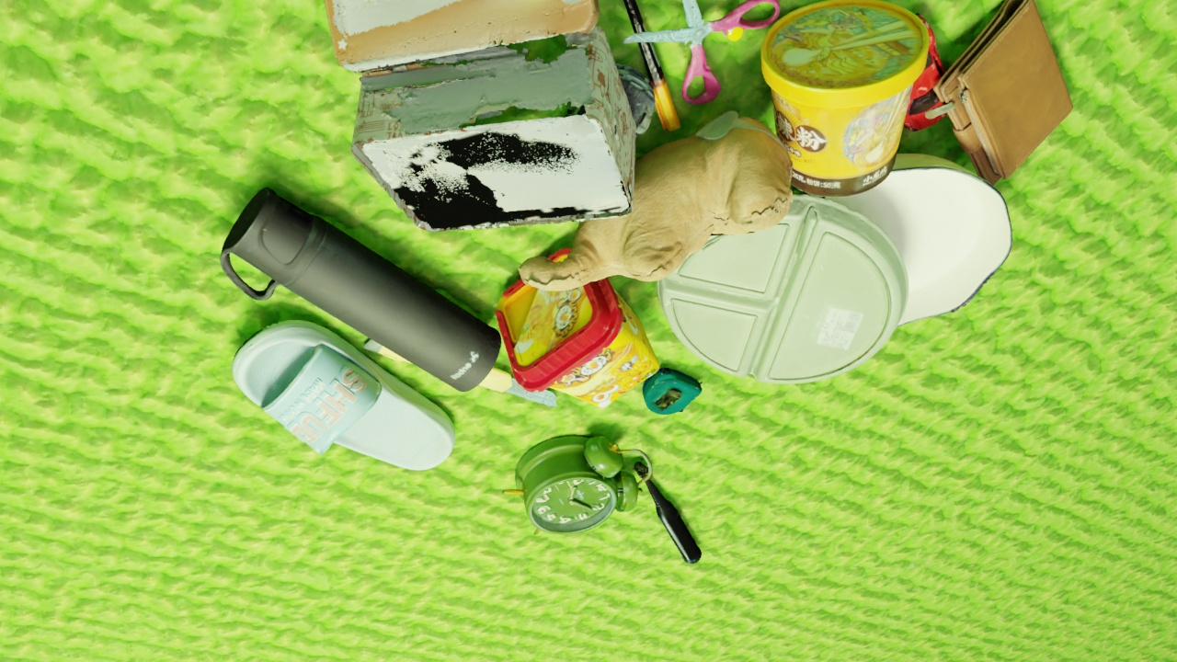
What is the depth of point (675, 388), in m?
0.887
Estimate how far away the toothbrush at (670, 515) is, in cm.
103.6
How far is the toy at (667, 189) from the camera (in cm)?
67.4
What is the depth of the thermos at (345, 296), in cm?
73.4
